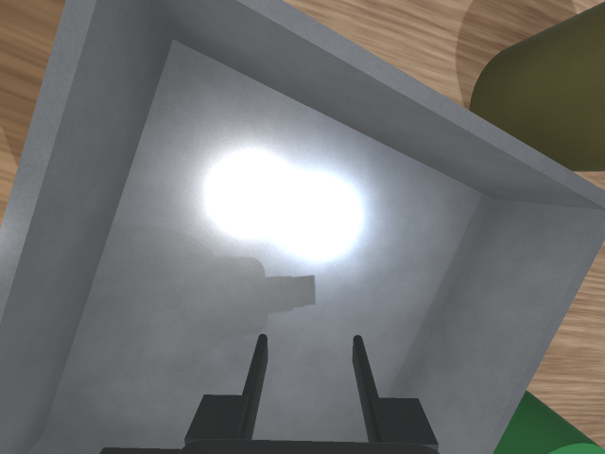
Tell me how far into the scene the bin near x=273, y=228 sits, measured from the camera. Measure in mm. Tell me briefly. 156 mm from the camera.
distance from the bin near x=273, y=228 to the spot at pixel x=30, y=93, in mm? Tell me briefly. Roughly 126 mm.
How much more distant than the spot at pixel x=346, y=355 is the spot at pixel x=547, y=402, in mm? Tell me briefly. Estimated 53 mm.
What's the distance to the spot at pixel x=599, y=19 from the camera position, in mm? Tell me briefly. The camera is 113 mm from the spot at pixel x=599, y=19.
the spot at pixel x=413, y=46 further from lens than the spot at pixel x=30, y=93 Yes.
Find the distance between the spot at pixel x=256, y=208 and the camera. Measure in mm. Tell me briefly. The depth is 153 mm.
Need depth of the spot at pixel x=435, y=425 from the camera. Measure in mm. Tell me briefly. Somewhere near 165 mm.
